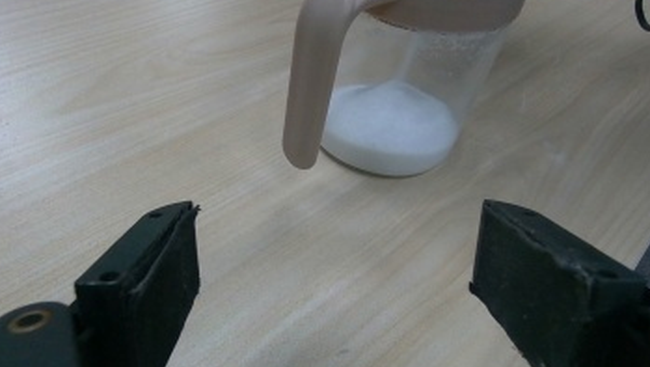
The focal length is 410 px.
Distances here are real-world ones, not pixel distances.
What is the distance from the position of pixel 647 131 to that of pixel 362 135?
19.5cm

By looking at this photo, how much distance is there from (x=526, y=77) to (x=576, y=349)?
0.26m

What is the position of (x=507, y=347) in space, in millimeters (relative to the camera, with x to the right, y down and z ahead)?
(67, 60, 149)

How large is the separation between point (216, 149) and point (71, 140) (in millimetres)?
71

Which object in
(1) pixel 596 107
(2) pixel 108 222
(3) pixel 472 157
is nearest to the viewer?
(2) pixel 108 222

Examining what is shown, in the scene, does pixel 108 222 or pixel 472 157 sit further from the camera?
pixel 472 157

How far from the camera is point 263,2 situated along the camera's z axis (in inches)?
12.54

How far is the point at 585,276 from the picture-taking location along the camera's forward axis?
68mm

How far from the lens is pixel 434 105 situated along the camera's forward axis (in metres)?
0.17

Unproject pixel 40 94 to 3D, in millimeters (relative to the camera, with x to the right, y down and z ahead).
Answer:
(-155, -49, 213)

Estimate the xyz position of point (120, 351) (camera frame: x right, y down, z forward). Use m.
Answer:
(-0.034, 0.028, 0.064)

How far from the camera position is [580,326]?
0.224ft

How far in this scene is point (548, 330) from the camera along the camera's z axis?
0.07 metres

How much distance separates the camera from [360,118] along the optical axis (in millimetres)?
181

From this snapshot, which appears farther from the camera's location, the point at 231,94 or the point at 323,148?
the point at 231,94

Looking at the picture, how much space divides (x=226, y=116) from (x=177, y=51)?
0.07m

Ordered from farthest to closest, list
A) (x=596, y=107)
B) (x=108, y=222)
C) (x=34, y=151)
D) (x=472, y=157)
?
(x=596, y=107) → (x=472, y=157) → (x=34, y=151) → (x=108, y=222)

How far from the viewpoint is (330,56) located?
0.13 m

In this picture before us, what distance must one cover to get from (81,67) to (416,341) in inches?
9.21

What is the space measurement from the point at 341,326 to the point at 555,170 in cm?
15.2

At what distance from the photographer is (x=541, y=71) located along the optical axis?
294mm

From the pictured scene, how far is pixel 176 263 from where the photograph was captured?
0.269 feet

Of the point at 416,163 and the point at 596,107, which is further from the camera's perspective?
the point at 596,107
